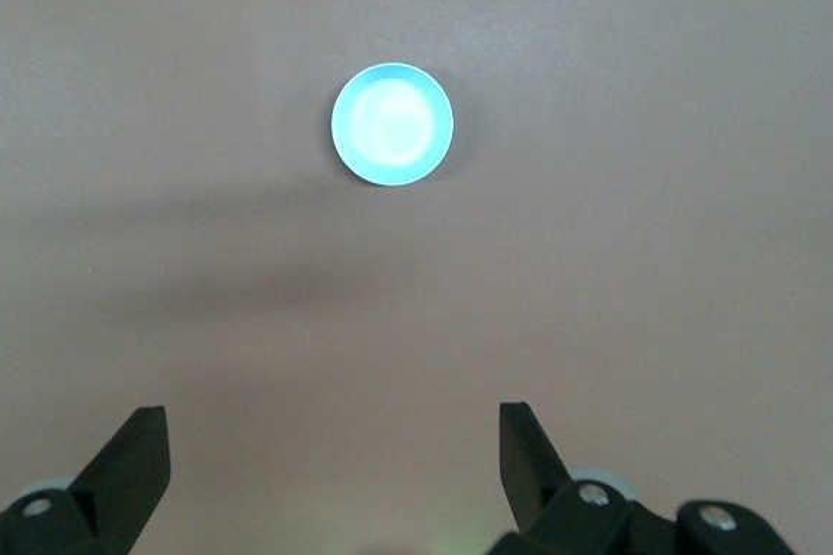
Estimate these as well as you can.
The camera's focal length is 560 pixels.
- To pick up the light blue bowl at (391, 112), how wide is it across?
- 4.9 inches
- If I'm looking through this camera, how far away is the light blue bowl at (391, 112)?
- 23.1 inches
